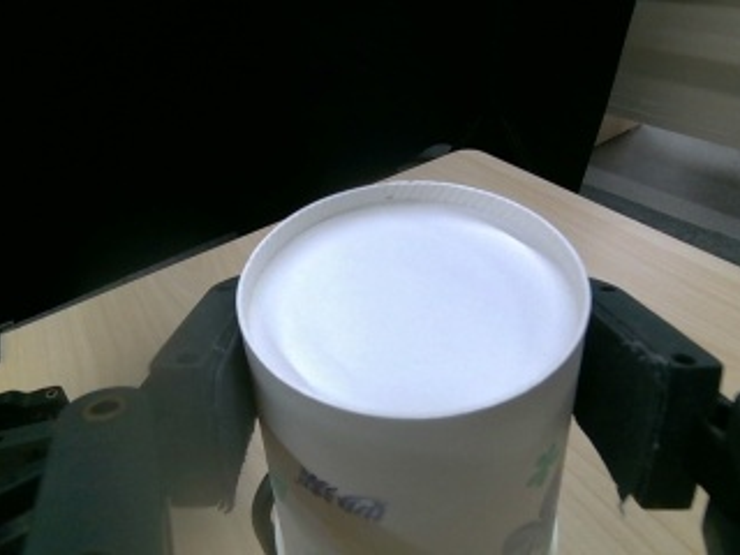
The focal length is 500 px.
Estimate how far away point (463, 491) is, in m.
0.07
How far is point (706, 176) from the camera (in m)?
1.64
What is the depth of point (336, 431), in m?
0.07
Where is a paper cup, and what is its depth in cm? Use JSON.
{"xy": [415, 287], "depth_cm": 8.6}
